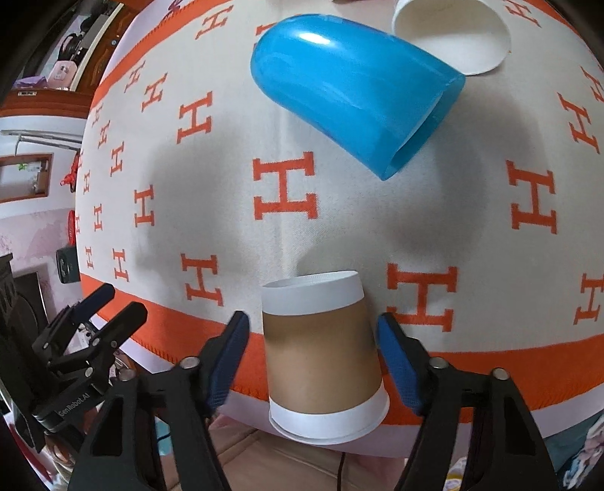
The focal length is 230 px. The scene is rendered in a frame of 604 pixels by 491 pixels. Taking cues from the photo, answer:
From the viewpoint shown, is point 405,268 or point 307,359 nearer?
point 307,359

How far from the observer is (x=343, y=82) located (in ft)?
0.25

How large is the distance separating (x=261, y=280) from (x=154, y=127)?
21.9 centimetres

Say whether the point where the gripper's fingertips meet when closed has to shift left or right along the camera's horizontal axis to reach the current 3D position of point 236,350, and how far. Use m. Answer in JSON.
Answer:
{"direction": "left", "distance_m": 0.036}

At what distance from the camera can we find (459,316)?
5.07 inches

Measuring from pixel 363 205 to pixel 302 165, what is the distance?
48 mm

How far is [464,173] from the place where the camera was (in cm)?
11.4

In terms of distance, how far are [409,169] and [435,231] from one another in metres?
0.04

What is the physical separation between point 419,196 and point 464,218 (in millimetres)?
32

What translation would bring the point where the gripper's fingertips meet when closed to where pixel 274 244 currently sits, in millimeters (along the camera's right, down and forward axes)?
(-28, -47, 32)

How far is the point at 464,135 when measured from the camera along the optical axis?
0.355ft

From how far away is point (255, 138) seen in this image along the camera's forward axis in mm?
152

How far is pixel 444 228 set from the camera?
0.408 ft

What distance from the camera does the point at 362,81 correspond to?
2.83 inches

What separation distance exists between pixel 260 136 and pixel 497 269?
189mm

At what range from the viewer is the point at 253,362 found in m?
0.19

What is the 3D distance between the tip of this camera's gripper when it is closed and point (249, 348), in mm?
88

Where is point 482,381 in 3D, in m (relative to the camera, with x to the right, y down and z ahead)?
(0.066, 0.047, 0.062)

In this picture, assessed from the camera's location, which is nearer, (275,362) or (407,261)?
(275,362)

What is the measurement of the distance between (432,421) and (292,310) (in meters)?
0.07

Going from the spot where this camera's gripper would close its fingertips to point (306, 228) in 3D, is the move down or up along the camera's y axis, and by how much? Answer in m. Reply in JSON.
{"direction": "up", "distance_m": 0.057}

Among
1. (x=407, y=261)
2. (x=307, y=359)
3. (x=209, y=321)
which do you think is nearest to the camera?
(x=307, y=359)

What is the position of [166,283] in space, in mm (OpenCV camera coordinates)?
(-153, 26, 208)

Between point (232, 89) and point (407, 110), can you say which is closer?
point (407, 110)

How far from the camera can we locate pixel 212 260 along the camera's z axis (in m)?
0.18

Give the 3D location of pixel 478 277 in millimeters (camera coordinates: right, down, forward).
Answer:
(107, 11, 121)

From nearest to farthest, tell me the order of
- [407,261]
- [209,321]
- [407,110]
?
[407,110]
[407,261]
[209,321]
